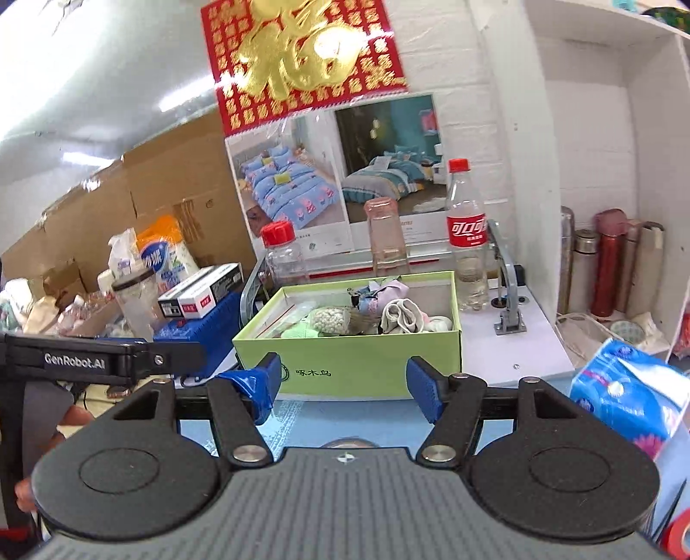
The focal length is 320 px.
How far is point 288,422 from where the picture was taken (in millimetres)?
378

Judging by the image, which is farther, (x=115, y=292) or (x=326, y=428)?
(x=115, y=292)

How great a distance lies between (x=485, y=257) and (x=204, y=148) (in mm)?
581

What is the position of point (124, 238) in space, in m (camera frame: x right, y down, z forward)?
(-0.543, -0.105, 0.646)

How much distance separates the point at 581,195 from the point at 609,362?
41.2cm

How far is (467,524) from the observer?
0.037 m

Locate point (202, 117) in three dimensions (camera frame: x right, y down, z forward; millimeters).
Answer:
(-302, -345, 564)

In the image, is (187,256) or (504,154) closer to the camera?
(504,154)

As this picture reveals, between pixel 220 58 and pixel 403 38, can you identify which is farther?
pixel 220 58

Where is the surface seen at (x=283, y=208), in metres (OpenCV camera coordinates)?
(-0.122, -0.143, 0.608)

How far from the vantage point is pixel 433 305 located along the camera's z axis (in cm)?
46.7

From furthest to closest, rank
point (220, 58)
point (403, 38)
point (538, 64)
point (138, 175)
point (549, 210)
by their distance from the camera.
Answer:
point (138, 175), point (220, 58), point (403, 38), point (549, 210), point (538, 64)

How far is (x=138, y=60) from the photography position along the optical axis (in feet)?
1.724

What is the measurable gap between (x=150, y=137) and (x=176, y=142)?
0.300 feet

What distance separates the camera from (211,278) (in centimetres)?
54.9

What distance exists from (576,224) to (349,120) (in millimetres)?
496

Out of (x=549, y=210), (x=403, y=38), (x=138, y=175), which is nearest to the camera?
(x=549, y=210)

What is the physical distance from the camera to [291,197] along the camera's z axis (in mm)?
598

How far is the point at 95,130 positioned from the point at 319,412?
924 millimetres

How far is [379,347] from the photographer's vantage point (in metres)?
0.339

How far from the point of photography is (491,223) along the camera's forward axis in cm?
47.6

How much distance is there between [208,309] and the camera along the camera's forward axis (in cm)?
51.7

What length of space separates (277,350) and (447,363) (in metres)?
0.200
